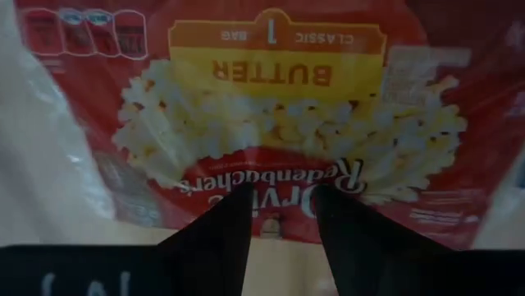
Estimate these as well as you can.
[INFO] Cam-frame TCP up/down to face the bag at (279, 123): up
